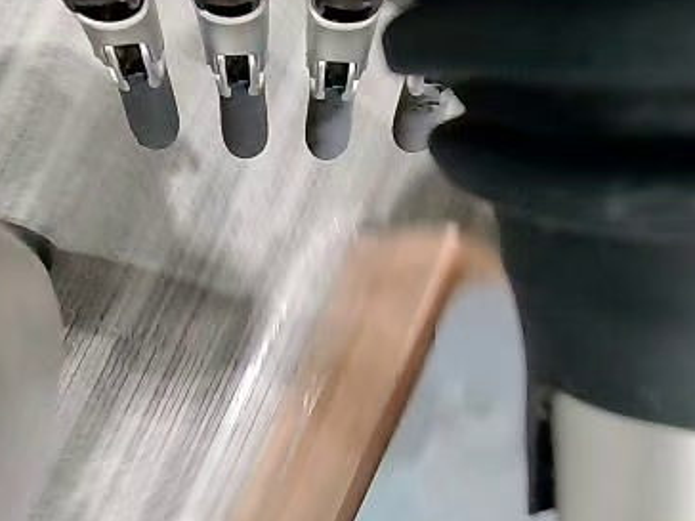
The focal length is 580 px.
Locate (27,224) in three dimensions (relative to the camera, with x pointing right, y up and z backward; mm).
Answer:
(-279, 31, -478)

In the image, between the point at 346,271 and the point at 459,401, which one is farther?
the point at 346,271

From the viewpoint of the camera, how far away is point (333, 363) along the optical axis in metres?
0.550

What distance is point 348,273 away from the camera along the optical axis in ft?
1.927

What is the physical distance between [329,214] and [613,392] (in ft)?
1.799

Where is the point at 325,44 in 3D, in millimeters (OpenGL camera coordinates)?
(-5, 53, -139)

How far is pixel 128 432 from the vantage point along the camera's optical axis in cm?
52.0

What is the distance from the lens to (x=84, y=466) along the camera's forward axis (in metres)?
0.504

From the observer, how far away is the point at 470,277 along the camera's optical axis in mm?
438

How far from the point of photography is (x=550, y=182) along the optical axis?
0.175ft

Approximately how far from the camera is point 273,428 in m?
0.583

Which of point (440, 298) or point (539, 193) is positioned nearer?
point (539, 193)

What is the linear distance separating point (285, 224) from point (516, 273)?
52.3 cm

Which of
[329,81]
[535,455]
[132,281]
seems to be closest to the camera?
[535,455]

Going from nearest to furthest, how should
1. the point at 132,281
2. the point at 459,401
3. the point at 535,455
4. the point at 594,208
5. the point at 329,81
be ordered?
1. the point at 594,208
2. the point at 535,455
3. the point at 329,81
4. the point at 459,401
5. the point at 132,281

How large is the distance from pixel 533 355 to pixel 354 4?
9.0 cm

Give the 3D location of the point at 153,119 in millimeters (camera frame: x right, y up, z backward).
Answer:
(-55, 40, -158)

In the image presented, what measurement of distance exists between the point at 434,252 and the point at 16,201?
0.360 meters

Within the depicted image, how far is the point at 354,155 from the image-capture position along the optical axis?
0.612m

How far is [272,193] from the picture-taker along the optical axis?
1.881ft

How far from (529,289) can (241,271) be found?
515 mm

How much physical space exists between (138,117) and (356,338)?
15.69 inches

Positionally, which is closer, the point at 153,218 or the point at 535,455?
the point at 535,455
